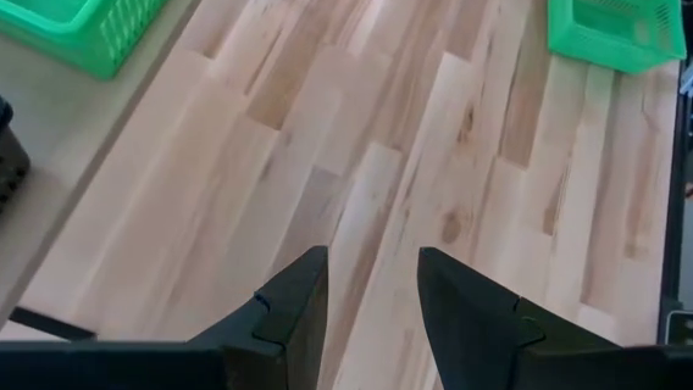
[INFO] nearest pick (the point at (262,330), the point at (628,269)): The point at (262,330).
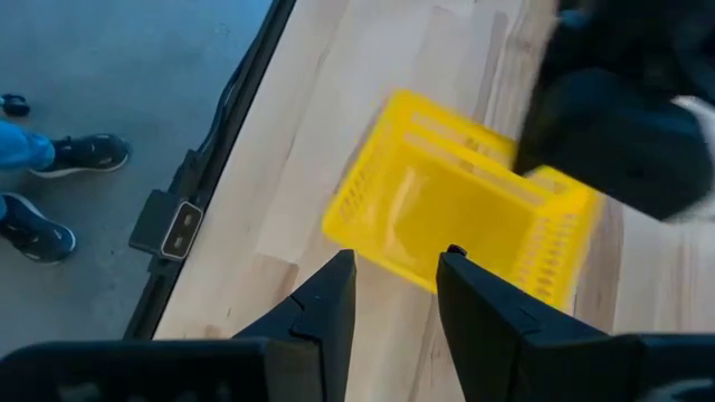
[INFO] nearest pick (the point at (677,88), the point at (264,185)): The point at (677,88).
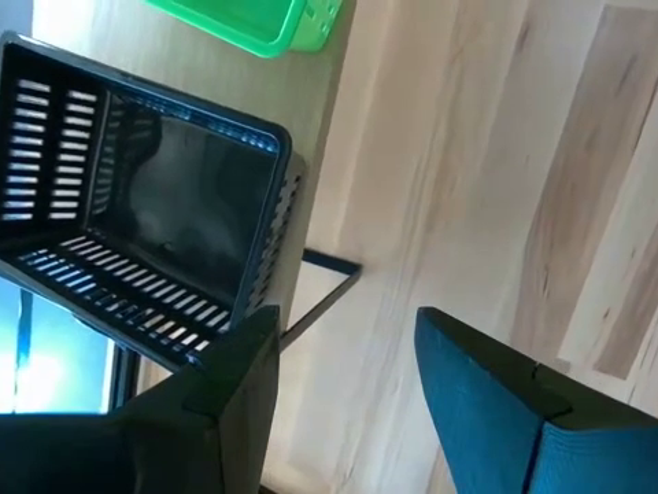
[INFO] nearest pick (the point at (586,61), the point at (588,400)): The point at (588,400).
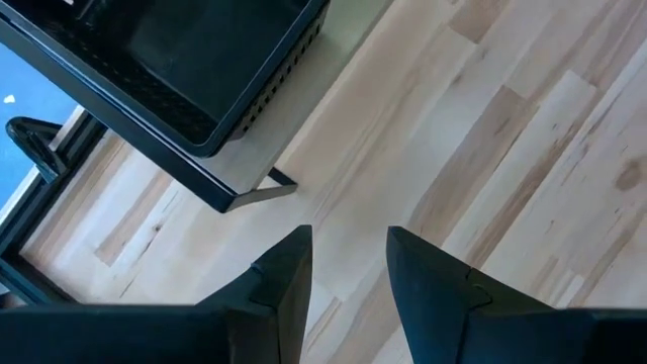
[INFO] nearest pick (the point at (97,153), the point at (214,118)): The point at (214,118).
